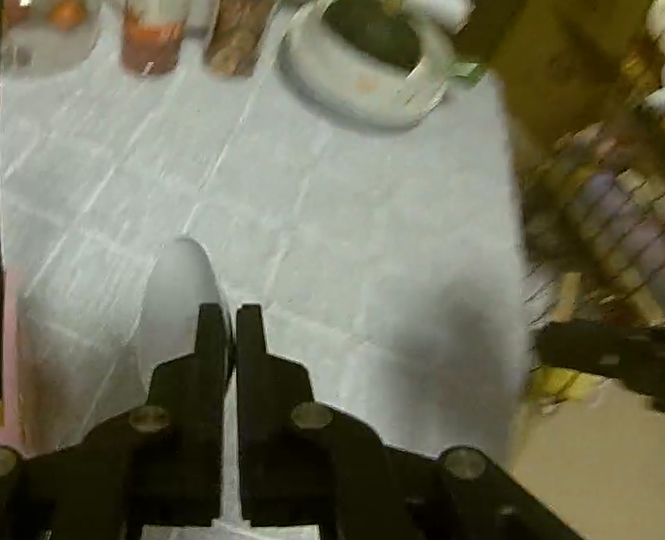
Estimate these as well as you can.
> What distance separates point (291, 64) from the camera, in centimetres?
45.8
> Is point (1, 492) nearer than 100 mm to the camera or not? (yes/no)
yes
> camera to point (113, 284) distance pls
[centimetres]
29.6
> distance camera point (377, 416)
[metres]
0.320
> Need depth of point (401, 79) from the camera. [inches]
16.5
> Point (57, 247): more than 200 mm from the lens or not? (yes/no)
yes
